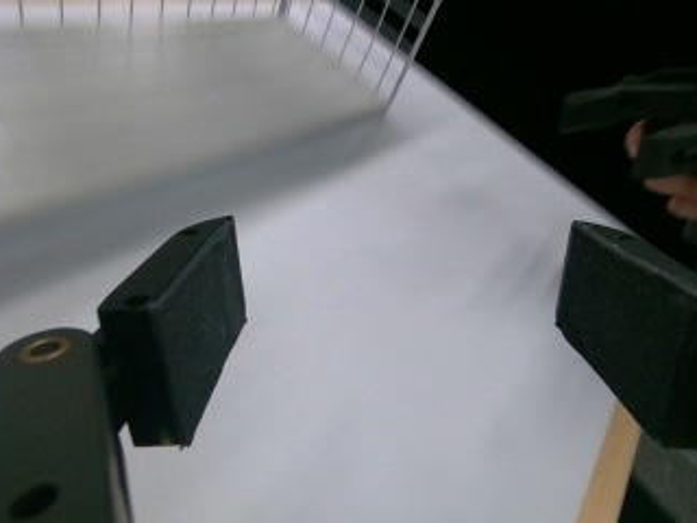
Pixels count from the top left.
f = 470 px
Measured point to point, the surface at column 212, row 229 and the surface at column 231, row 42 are 381 mm apart.
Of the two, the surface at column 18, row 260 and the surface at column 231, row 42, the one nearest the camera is the surface at column 18, row 260.
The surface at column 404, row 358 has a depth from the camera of 264 mm.
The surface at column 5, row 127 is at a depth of 265 mm.
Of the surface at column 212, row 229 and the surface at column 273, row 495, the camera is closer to the surface at column 212, row 229.
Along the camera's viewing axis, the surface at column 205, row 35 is 414 mm out.
